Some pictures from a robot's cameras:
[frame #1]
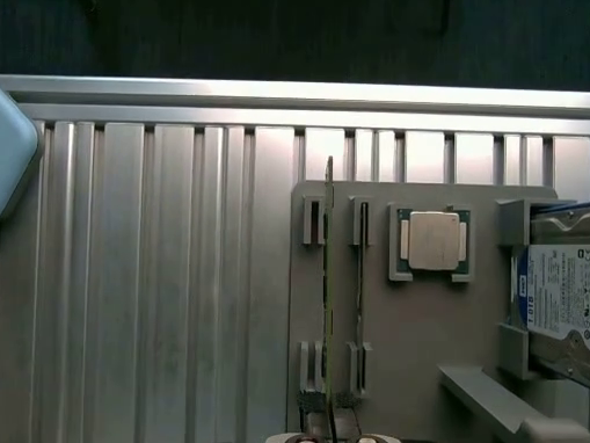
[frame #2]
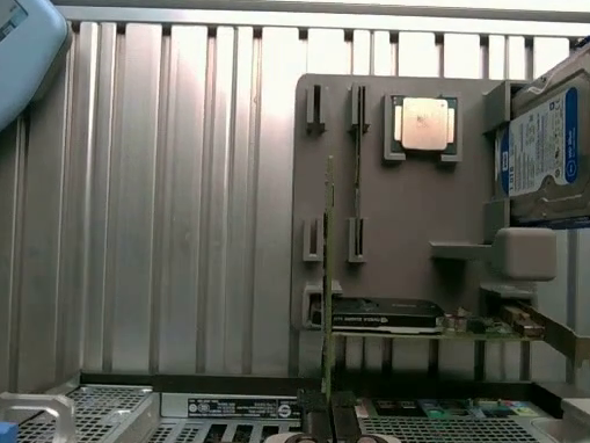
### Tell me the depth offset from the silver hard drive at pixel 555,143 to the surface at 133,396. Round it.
3 in

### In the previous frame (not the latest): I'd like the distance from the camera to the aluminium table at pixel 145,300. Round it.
14 in

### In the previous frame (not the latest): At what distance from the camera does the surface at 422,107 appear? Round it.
14 in

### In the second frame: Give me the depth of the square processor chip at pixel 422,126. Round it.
15 in

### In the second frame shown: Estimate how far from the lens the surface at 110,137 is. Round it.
16 in

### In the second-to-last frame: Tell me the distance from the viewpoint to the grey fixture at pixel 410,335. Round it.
14 in

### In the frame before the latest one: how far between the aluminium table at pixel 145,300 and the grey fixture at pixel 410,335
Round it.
8 in

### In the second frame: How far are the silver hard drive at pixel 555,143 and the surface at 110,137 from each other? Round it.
14 in

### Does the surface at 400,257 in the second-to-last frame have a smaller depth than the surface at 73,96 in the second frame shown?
yep

